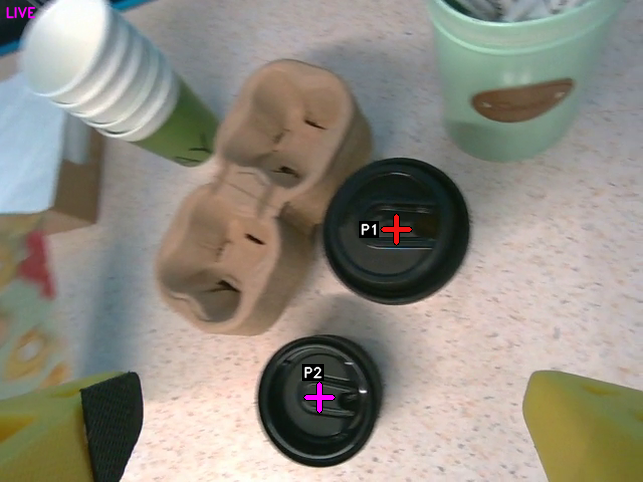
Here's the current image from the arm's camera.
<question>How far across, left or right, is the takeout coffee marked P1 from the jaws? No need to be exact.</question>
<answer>About 4 centimeters right.</answer>
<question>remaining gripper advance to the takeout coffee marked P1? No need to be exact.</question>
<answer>14 centimeters along the approach axis.</answer>
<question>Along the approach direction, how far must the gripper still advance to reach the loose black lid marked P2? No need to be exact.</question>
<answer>15 centimeters along the approach axis.</answer>
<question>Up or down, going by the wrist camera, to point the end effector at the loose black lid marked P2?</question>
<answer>It's down.</answer>
